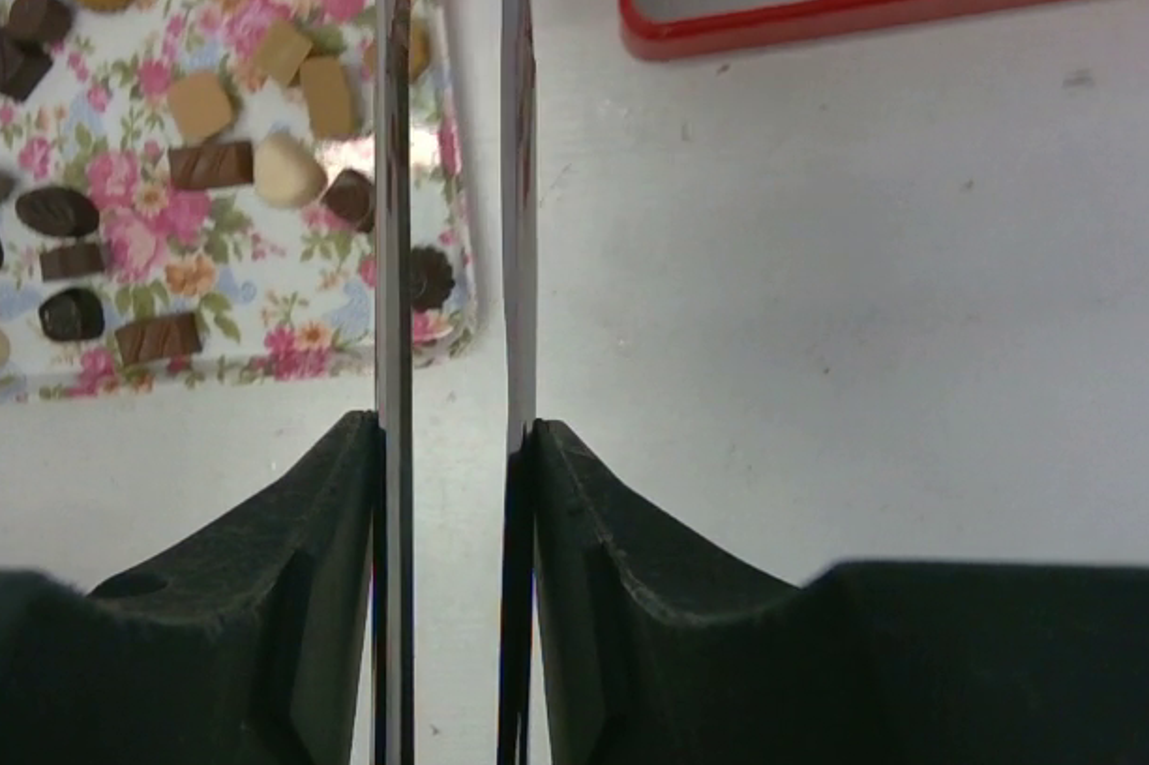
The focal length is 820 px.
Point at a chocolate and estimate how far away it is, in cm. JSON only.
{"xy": [57, 210], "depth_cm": 37.0}
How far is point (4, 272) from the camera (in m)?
0.398
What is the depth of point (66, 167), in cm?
38.1
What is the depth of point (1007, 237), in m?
0.319
